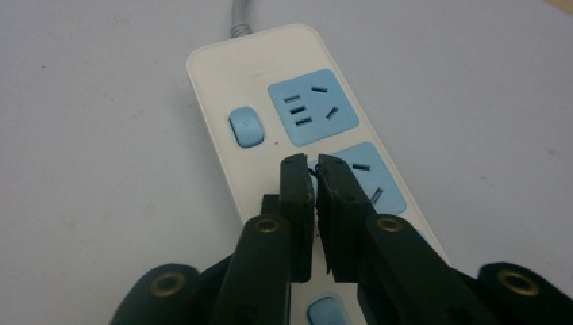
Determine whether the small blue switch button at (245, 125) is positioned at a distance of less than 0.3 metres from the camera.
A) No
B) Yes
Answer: B
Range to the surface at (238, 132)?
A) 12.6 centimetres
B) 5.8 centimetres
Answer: A
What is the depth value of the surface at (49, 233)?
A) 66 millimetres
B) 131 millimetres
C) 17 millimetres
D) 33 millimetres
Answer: B
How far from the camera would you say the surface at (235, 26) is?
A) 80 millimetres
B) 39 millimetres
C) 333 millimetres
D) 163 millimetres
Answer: D
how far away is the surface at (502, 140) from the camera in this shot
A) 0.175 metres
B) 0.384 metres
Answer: A
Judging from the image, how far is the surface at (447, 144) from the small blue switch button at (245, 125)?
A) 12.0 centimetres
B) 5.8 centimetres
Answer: A
